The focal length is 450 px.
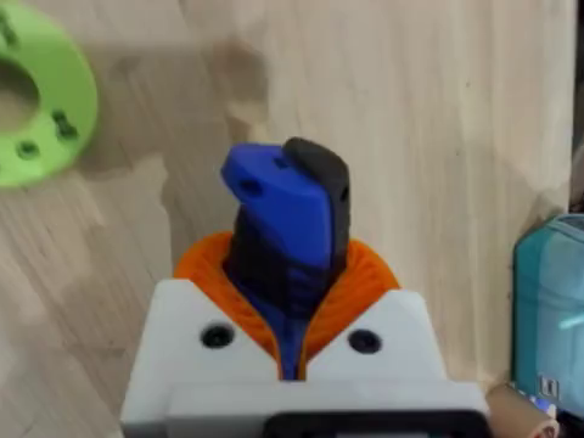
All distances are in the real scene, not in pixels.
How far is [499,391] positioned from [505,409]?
0.020 m

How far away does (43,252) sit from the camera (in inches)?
9.52

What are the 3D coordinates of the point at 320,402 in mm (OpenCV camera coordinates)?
(7, 47, 116)

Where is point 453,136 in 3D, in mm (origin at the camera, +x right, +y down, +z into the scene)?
(127, -65, 355)

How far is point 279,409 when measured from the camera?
0.123 m

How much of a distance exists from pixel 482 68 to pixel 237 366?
0.314 meters

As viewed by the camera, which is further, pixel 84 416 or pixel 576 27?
pixel 576 27

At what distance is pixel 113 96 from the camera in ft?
0.768

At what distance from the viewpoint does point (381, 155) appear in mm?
329

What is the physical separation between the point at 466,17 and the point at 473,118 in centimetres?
7.7

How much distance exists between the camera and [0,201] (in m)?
0.224

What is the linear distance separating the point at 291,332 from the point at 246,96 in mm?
154

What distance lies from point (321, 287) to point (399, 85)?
0.649ft

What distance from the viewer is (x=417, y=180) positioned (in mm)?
353

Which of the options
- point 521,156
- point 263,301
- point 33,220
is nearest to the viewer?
point 263,301

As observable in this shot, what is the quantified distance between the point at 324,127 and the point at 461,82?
123 mm

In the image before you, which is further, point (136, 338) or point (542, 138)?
point (542, 138)

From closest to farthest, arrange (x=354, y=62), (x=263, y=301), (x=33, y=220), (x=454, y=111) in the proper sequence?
1. (x=263, y=301)
2. (x=33, y=220)
3. (x=354, y=62)
4. (x=454, y=111)

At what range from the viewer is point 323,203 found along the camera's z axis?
151 millimetres

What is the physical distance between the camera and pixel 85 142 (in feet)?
0.711

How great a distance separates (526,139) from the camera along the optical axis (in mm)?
395

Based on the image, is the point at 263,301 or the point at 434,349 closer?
the point at 434,349

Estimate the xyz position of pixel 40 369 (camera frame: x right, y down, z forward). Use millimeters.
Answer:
(-151, 90, 262)
